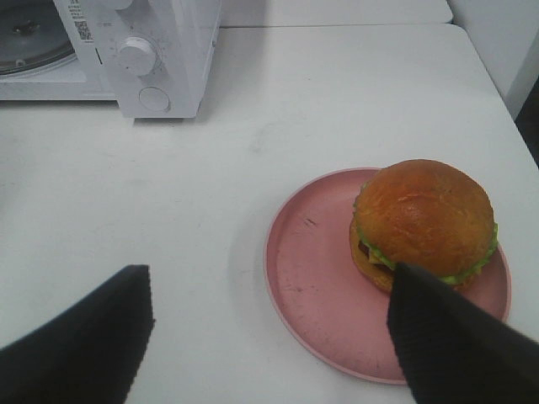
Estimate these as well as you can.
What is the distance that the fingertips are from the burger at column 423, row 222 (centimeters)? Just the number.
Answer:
21.4
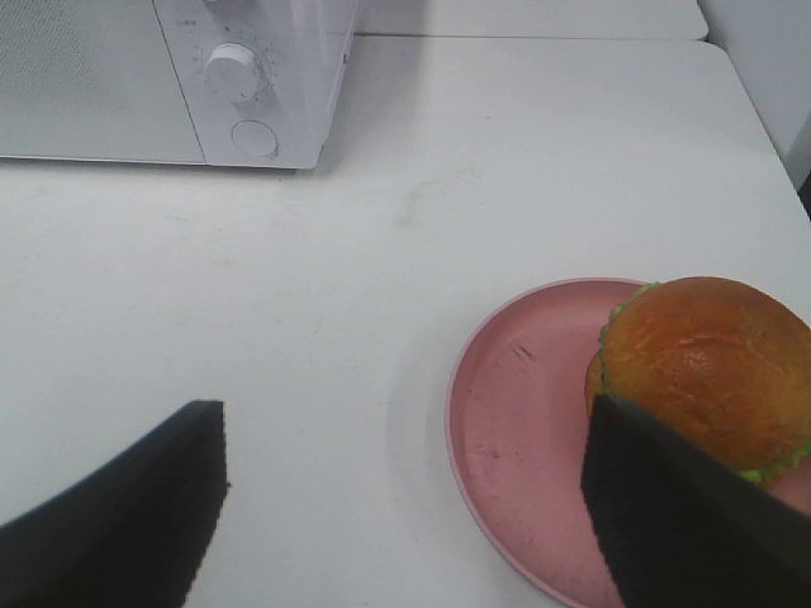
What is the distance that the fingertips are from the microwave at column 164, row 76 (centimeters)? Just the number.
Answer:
42.7
